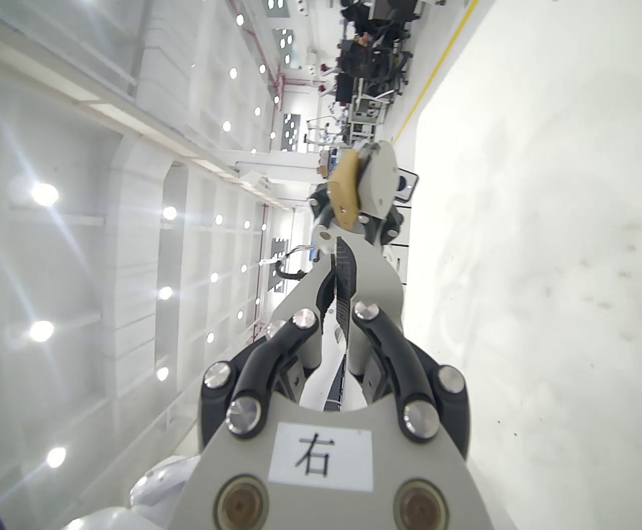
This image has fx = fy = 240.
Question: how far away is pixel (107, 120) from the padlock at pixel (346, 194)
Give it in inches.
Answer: 144.5 in.

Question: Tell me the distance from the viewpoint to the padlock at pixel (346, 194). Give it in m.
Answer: 0.160 m.

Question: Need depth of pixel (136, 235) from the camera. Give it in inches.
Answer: 127.5 in.

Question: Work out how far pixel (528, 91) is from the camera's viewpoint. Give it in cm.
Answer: 23.3 cm.

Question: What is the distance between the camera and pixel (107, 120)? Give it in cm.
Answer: 246.3 cm.

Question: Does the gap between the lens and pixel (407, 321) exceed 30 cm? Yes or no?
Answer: Yes.

